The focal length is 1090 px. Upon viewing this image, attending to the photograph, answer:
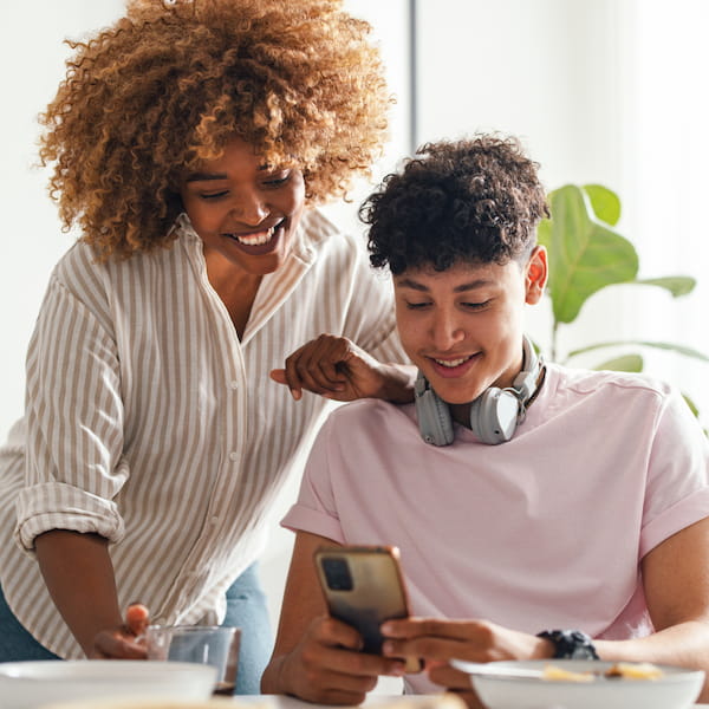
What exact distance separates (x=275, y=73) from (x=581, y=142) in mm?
2208

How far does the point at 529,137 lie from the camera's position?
12.1 feet

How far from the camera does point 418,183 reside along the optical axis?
156cm

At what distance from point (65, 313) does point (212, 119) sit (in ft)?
1.26

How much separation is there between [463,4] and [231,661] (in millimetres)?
3161

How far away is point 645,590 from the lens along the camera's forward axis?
147 cm

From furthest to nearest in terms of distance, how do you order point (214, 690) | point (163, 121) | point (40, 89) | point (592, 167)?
point (592, 167) > point (40, 89) > point (163, 121) > point (214, 690)

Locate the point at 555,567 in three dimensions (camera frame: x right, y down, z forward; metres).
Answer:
(0.28, 0.29, 1.49)

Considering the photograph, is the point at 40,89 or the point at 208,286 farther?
the point at 40,89

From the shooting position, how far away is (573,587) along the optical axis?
147cm

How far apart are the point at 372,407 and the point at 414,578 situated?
11.4 inches

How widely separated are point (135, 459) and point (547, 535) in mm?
699

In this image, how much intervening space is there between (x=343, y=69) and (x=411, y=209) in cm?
35

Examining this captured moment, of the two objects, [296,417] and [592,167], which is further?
[592,167]

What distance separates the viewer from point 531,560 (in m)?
1.50

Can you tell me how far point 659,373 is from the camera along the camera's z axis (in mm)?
3420

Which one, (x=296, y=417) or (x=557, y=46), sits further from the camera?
(x=557, y=46)

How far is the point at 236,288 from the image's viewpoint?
6.15ft

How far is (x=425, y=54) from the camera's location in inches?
150

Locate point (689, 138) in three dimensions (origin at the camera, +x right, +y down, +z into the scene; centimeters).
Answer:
(106, -68, 344)

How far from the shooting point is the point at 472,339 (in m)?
1.53

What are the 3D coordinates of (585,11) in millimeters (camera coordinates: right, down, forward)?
(783, -1164, 3688)

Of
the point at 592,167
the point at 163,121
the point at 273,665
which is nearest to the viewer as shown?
the point at 273,665
